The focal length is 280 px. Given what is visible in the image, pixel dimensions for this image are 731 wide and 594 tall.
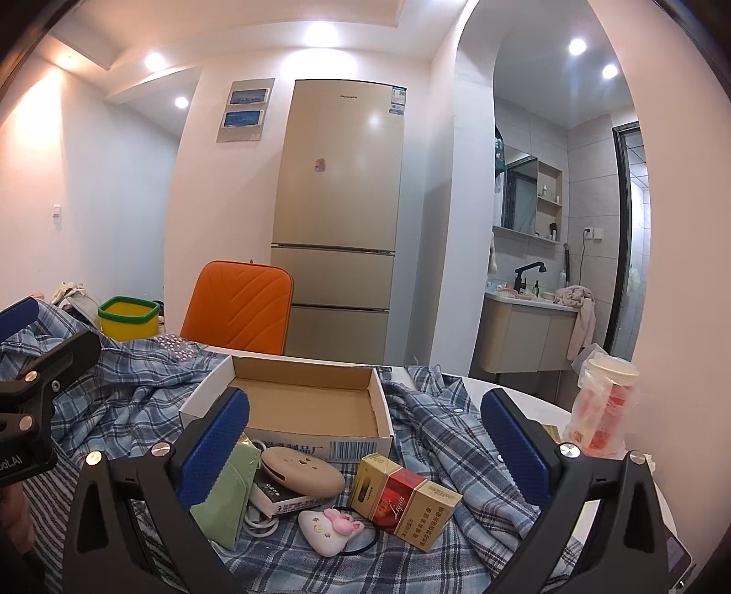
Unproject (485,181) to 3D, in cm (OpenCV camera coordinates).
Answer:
(60.2, -63.2, 120.5)

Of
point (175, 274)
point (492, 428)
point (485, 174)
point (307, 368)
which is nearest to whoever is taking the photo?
point (492, 428)

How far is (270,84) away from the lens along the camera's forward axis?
1.364 metres

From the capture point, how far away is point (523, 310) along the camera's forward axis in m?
1.331

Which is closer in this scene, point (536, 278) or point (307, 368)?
point (307, 368)

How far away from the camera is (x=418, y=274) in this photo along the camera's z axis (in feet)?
5.465

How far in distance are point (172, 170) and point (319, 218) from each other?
300.9cm

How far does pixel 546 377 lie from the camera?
6.135ft

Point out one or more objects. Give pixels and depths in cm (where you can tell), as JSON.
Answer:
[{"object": "bagged cup", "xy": [606, 407]}, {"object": "white tabletop", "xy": [525, 404]}, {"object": "green snap pouch", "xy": [224, 489], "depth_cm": 16.5}, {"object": "open cardboard box", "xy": [302, 407], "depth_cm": 38.0}, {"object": "blue plaid shirt", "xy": [137, 389], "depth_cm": 28.9}, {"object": "pink bunny", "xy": [327, 530], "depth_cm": 16.3}]

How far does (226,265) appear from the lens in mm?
682

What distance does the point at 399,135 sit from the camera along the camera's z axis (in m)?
1.069

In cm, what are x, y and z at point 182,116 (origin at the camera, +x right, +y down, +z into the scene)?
(-198.6, -208.6, 203.1)

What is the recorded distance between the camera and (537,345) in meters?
1.400

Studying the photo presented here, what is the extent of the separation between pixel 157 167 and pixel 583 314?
4.278 m

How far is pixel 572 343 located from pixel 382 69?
87.14 inches

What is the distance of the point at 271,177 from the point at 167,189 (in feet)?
7.452

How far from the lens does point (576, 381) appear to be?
152.4 cm

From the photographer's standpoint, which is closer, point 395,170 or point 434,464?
point 434,464
